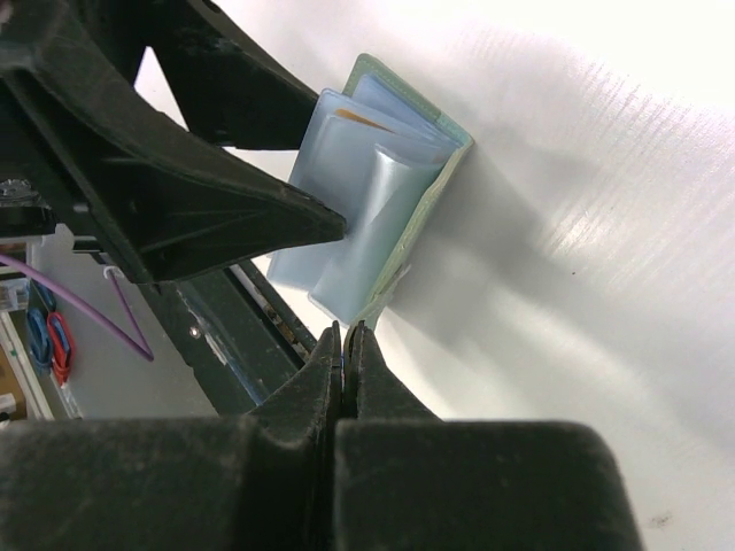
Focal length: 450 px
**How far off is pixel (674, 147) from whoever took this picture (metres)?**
0.154m, roughly.

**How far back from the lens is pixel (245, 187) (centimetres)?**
15.1cm or so.

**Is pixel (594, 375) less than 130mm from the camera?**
no

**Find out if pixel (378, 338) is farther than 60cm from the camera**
no

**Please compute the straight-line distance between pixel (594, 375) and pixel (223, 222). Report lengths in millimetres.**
Approximately 159mm.

